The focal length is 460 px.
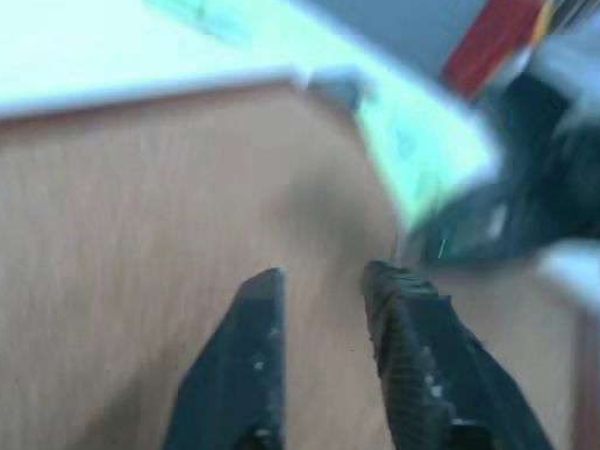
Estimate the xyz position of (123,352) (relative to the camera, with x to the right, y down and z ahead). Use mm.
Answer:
(-52, 38, 132)

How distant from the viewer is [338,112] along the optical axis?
1.116ft

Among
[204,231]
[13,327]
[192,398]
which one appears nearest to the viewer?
[192,398]

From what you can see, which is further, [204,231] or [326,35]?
[326,35]

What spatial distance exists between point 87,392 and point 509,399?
106mm

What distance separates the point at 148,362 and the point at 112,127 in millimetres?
121

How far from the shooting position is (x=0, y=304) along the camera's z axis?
0.413ft

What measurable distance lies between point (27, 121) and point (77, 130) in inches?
0.75

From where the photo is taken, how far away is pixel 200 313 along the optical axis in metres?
0.155

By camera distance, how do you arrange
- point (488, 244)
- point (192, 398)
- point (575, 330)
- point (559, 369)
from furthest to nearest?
point (575, 330) > point (559, 369) > point (488, 244) > point (192, 398)

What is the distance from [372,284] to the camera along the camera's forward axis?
0.088 metres

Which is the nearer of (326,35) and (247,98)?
(247,98)

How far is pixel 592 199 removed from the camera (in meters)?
0.163

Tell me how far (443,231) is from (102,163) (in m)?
0.137

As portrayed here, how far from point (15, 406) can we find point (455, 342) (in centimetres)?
10.6

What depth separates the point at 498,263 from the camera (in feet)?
0.515

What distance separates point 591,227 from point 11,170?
211 mm

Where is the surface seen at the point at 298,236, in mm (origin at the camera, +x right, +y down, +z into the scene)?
(-1, 6, 210)

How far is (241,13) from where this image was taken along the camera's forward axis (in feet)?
1.485

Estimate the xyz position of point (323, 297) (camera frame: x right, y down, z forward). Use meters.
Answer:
(0.010, 0.030, 0.187)

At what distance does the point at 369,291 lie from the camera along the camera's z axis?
0.294 feet

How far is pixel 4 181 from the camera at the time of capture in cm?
15.8

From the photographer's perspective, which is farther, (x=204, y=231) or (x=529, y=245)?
(x=204, y=231)
